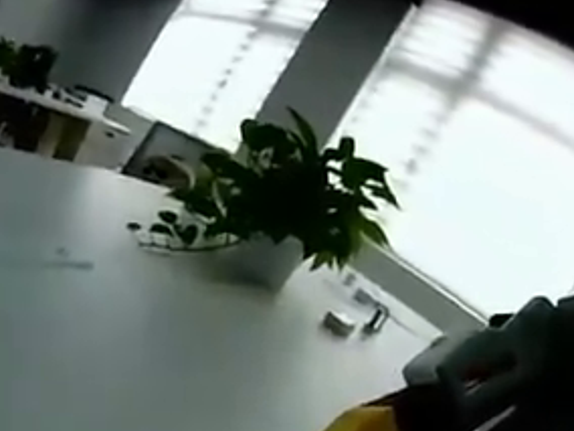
What's the camera's distance to the potted plant at [275, 199]? Answer in a sentence. That's 0.84 m.
Say the depth of the surface at [508, 166]. Answer in a sentence. Its depth is about 2.31 m.
For the log: distance between the surface at [413, 110] and the potted plant at [275, 199]? Answer in a sentence. They're about 2.10 m apart.
how far away is the surface at [148, 67] from the camera in this shot
Tell me briefly. Maybe 4.12 m.
So how far away from us is the surface at [237, 371] in this picture? Tell me briefly. 0.48 m.
Give me the depth of the surface at [413, 110]. Tell me briefly. Somewhere near 2.65 m.
